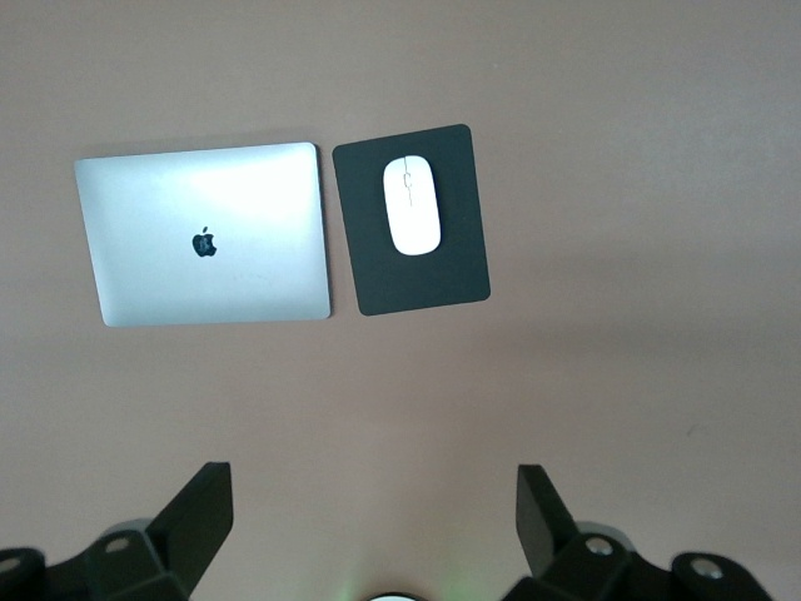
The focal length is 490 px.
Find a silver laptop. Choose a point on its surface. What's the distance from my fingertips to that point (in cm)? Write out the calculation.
Where the fingertips would meet: pixel (374, 489), depth ≈ 16.4 cm
Silver laptop: pixel (204, 237), depth ≈ 59.7 cm
Ahead = object depth − fingertip depth = 59.7 − 16.4 = 43.3 cm
Right of the fingertips ≈ -23.6 cm
Down from the fingertips ≈ -14.7 cm
Straight-line distance = √(ahead² + right² + down²) = √(43.3² + (-23.6)² + (-14.7)²) = 51.5 cm
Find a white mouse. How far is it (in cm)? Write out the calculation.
Location: (409, 194)
Opposite edges: (404, 156), (419, 254)
Span in the image = √((419 − 404)² + (254 − 156)²) = 99 px
True span ≈ 11.4 cm
Distance from the camera = focal length × true span ÷ span in the image = 490 × 11.4 ÷ 99 = 56.4 cm
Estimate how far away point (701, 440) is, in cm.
61.4
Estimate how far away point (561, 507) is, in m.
0.124
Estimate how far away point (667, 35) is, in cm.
52.3
